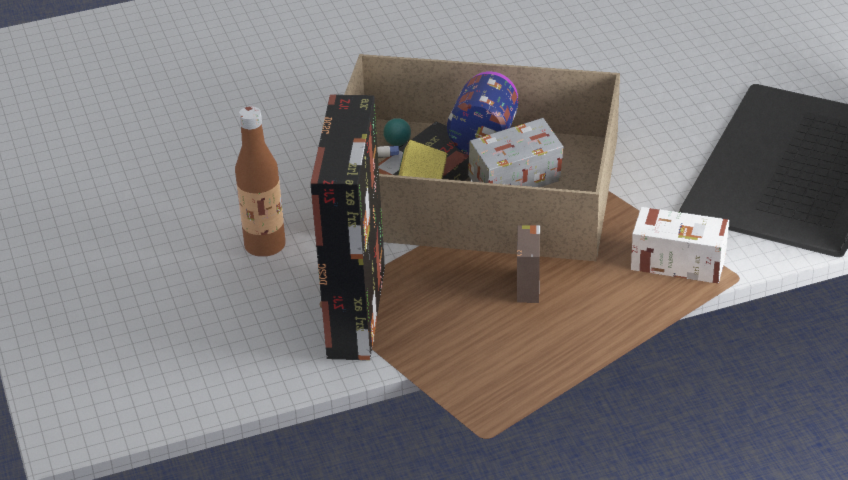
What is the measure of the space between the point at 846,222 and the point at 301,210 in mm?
791

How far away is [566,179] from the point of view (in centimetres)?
271.8

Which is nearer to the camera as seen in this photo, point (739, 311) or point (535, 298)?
point (535, 298)

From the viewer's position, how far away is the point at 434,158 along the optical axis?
104.02 inches

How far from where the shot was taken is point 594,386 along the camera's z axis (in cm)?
334.8

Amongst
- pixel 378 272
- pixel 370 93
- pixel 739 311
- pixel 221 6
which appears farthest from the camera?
pixel 739 311

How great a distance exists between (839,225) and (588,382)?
0.86 meters

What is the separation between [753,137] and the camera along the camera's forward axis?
2.77 m

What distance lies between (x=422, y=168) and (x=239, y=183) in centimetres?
27.1

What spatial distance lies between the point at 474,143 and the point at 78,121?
0.70 m

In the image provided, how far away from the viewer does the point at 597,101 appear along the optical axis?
2.76 metres

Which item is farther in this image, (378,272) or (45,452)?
(378,272)

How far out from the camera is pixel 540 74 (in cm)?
274.6

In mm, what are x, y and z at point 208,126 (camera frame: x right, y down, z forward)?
(-339, -179, 2862)

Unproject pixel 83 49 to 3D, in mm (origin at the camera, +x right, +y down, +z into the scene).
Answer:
(-571, -319, 3047)

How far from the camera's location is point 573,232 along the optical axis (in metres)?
2.55

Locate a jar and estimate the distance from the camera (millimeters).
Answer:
(482, 109), 2612 millimeters

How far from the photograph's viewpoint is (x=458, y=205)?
8.378 ft
